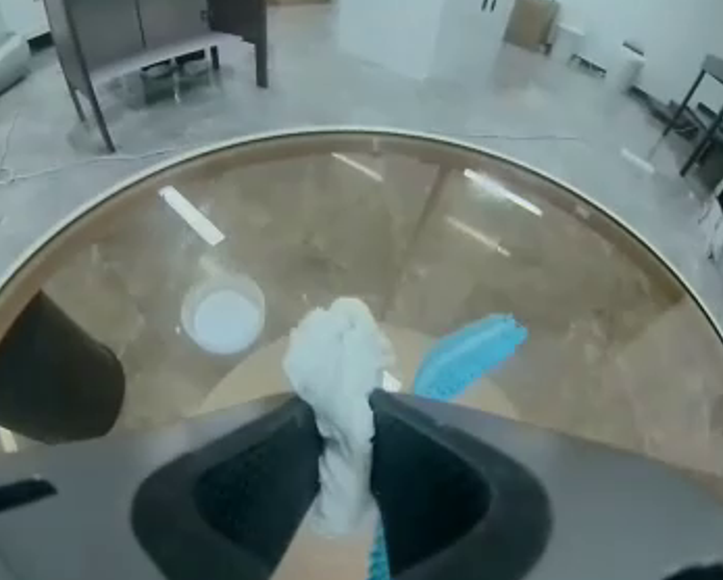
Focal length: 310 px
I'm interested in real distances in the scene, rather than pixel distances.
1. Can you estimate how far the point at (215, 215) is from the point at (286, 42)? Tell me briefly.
Close to 210 centimeters.
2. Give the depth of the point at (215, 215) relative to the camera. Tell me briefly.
Roughly 25 centimeters from the viewpoint.
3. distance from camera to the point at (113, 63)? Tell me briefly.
It's 82 centimeters away.
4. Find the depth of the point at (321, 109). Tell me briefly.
It's 114 centimeters away.
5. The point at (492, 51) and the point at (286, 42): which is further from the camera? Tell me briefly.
The point at (492, 51).
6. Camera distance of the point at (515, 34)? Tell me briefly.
The point at (515, 34) sits about 271 centimeters away.
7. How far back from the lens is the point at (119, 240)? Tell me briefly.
Depth: 19 centimeters.
